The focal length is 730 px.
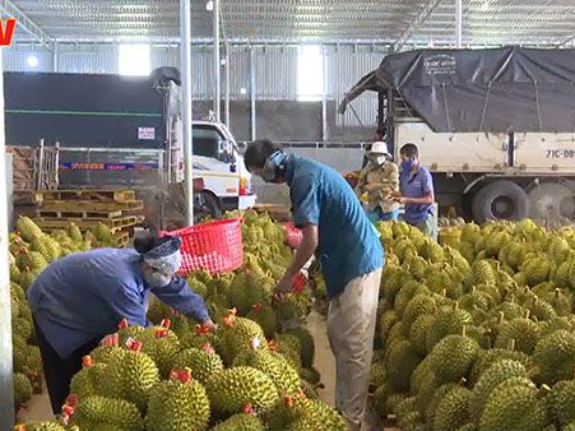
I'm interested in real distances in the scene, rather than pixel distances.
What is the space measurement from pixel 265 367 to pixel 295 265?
1.52m

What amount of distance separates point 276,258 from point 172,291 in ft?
10.3

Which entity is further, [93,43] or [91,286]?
[93,43]

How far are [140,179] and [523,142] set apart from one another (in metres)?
6.57

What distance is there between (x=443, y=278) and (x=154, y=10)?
55.4 feet

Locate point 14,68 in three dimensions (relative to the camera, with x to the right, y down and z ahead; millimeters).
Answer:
(-8929, -4821, 24110)

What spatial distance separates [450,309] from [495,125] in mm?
9599

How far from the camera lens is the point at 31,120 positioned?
12.5m

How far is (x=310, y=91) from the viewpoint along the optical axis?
24754mm

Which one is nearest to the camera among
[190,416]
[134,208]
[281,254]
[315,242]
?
[190,416]

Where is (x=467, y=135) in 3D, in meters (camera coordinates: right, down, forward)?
(3.13, -1.39, 12.64)

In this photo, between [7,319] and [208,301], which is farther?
[208,301]

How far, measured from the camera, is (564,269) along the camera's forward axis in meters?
4.55

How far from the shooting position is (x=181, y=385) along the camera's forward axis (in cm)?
223

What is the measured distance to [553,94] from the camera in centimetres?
1259

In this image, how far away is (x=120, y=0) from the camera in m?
18.6

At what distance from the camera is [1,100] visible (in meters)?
2.68

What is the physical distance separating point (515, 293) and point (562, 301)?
28cm

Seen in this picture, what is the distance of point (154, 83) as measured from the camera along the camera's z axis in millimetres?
12326

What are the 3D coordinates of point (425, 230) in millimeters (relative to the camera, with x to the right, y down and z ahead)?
(1437, 153, 7575)

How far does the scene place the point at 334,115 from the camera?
24.2 m

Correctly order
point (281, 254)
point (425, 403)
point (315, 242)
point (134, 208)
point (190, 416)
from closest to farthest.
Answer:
point (190, 416) → point (425, 403) → point (315, 242) → point (281, 254) → point (134, 208)

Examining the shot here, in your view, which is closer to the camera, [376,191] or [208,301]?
[208,301]
